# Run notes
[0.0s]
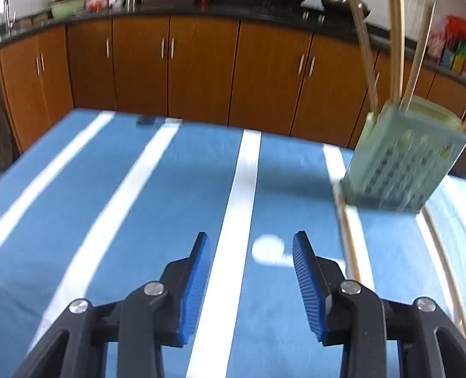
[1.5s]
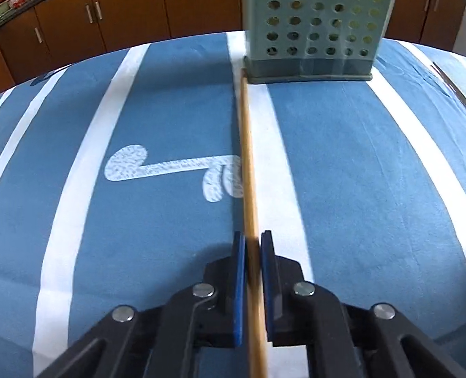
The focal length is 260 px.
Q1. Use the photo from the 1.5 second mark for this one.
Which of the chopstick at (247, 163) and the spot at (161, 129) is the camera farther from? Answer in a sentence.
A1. For the chopstick at (247, 163) versus the spot at (161, 129), the deeper object is the spot at (161, 129).

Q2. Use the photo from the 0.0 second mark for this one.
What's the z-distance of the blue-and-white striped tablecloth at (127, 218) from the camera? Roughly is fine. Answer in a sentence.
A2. Measured from the camera, the blue-and-white striped tablecloth at (127, 218) is 10 inches away.

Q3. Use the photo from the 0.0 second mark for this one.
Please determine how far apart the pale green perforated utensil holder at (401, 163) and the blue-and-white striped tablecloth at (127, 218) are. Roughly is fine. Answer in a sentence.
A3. Measured point to point, the pale green perforated utensil holder at (401, 163) and the blue-and-white striped tablecloth at (127, 218) are 12 inches apart.

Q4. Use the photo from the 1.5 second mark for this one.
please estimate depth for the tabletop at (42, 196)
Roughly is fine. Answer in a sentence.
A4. Relative to the camera, the tabletop at (42, 196) sits at a depth of 6 inches.

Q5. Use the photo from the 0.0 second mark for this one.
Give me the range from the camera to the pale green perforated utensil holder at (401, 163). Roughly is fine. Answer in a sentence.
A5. Along the camera's viewing axis, the pale green perforated utensil holder at (401, 163) is 10 inches out.

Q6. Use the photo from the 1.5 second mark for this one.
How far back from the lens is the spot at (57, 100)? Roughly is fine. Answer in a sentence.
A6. The spot at (57, 100) has a depth from the camera of 9 inches.

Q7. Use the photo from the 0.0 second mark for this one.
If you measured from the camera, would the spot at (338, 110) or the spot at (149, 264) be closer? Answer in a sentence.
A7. Checking the spot at (338, 110) against the spot at (149, 264), the one with less depth is the spot at (149, 264).

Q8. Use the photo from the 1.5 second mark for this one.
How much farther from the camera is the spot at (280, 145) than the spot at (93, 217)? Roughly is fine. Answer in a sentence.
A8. The depth of the spot at (280, 145) exceeds that of the spot at (93, 217) by 1 inch.

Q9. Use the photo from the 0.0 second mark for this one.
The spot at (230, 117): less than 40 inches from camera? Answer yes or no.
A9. no

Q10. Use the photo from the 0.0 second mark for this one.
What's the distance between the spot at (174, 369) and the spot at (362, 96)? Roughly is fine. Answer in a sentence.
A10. A string stretched from the spot at (174, 369) to the spot at (362, 96) would measure 59 inches.

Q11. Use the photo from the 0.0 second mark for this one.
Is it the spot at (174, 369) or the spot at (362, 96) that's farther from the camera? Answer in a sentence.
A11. Between the spot at (174, 369) and the spot at (362, 96), the more distant from the lens is the spot at (362, 96).

